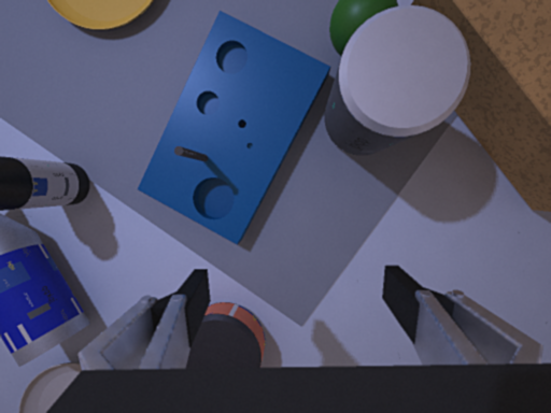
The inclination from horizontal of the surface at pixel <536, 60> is 0°.
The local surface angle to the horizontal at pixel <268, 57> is 0°.
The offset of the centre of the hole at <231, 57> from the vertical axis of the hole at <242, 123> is 6.3 centimetres.
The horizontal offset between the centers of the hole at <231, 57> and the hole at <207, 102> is 4.8 centimetres.
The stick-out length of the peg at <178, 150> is 5.5 centimetres.
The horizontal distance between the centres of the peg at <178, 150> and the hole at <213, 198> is 4.1 centimetres.
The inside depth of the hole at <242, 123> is 1.1 centimetres.
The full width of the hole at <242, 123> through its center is 0.8 centimetres.
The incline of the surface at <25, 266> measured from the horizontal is 68°.
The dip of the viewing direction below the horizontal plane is 83°.
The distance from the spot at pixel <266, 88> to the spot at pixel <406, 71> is 13.3 centimetres.
